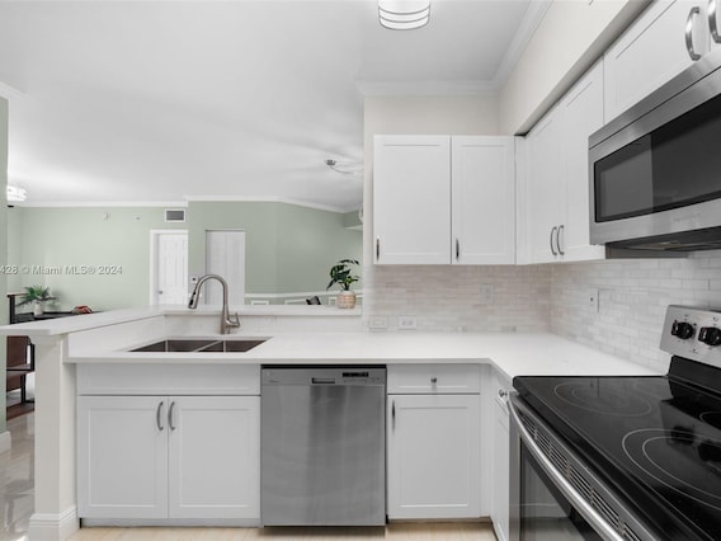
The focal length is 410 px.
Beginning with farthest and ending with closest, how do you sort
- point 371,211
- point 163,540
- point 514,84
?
1. point 371,211
2. point 514,84
3. point 163,540

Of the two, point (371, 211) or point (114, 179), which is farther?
point (114, 179)

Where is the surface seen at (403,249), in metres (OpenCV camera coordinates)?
(0.24, -0.12, 2.35)

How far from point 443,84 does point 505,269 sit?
49.7 inches

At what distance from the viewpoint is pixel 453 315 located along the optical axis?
2.66 m

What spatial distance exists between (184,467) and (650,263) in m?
2.22

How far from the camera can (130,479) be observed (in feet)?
6.44

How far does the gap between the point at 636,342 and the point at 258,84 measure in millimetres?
2617

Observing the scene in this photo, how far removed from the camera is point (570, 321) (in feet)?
7.67

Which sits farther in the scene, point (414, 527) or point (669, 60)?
point (414, 527)

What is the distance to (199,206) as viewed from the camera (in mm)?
7046

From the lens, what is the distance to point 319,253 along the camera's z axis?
26.2 ft

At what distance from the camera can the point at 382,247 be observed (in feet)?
7.73

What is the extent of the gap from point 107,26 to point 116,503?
7.74 feet

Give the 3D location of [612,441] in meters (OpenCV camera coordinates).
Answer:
(0.56, 0.38, 0.92)

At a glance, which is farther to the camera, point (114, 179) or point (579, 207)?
point (114, 179)

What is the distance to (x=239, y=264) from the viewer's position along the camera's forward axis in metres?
7.05

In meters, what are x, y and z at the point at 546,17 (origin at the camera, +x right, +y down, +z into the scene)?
(0.84, -1.15, 1.86)

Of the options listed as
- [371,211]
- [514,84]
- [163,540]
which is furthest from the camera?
[371,211]

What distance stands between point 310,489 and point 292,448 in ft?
0.67

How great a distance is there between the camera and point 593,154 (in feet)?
4.28

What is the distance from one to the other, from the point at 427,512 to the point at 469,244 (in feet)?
4.53

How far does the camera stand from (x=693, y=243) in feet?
3.61
